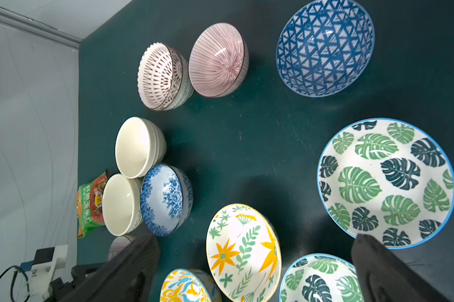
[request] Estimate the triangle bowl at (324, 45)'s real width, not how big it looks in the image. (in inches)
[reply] The width of the triangle bowl at (324, 45) is 4.6in.
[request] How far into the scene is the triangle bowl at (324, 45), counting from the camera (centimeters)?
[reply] Seen from the camera, the triangle bowl at (324, 45) lies at a depth of 29.1cm.
